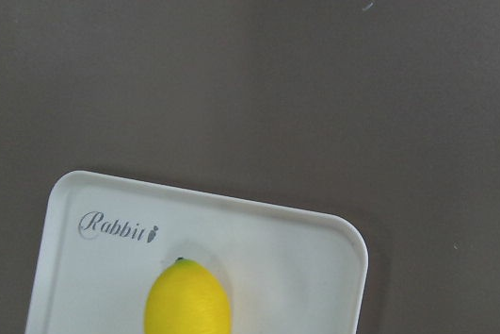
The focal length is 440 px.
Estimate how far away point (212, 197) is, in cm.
36.3
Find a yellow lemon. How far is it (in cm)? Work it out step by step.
Position in the image: (187, 308)
Opposite edges: (144, 319), (230, 319)
Apparent span = 230 - 144 = 86 px
Real span: about 6.5 cm
Depth = focal length * real span / apparent span = 440 * 6.5 / 86 = 33.3 cm
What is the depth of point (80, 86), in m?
0.421
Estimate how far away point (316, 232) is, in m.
0.343
